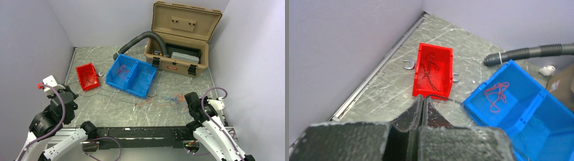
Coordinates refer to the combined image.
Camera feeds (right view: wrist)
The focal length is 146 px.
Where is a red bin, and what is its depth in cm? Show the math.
Pixel: (418, 91)
Opposite edges: (431, 94), (438, 46)
Apparent span = sqrt((438 - 431)^2 + (94 - 46)^2) = 49 px
Physical span ≈ 17.1 cm
Distance = focal length * physical span / apparent span = 146 * 17.1 / 49 = 51.0 cm
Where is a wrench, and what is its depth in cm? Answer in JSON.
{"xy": [412, 64], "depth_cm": 55.8}
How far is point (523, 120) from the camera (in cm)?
41.0
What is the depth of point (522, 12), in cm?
57.4
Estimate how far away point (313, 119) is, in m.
0.384
